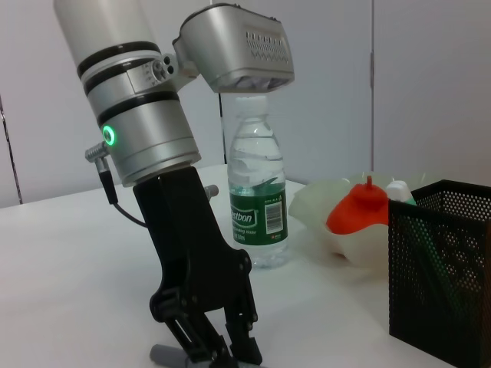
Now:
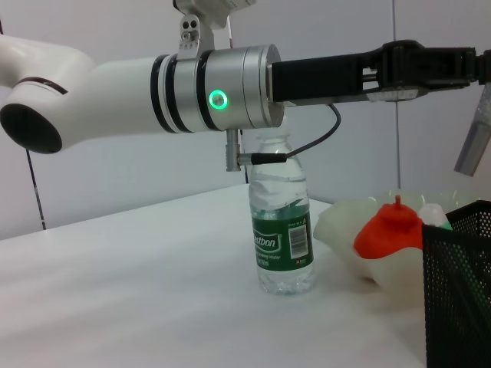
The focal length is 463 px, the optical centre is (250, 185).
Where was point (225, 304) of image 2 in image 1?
hidden
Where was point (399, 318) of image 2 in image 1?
[366, 290]
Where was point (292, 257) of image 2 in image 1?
[268, 232]
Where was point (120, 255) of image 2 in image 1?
[99, 230]
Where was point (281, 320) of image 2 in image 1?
[256, 291]
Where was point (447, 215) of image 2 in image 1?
[412, 192]
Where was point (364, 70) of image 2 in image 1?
moved
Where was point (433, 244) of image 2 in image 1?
[398, 218]
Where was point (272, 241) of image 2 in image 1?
[249, 217]
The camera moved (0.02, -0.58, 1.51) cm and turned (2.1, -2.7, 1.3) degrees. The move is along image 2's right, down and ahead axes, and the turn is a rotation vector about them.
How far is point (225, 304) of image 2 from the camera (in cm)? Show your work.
In image 1: hidden, so can't triangulate
Depth by eye ≈ 46.5 cm
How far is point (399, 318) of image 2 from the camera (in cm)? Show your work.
In image 1: (366, 290)
Lens distortion: small
Corrected for the turn = (366, 290) rotated by (-2.1, 2.7, -1.3) degrees = (393, 307)
Parallax in y = 307 - 318 = -11 px
Pixels from centre = 307 - 185 = 122 px
Depth = (focal length * move down - pixels from centre * move ahead) / parallax = (463 * (-0.58) - 122 * 1.51) / (-11) = (-268.54 - 184.22) / (-11) = -452.76 / (-11) = 41.2 cm
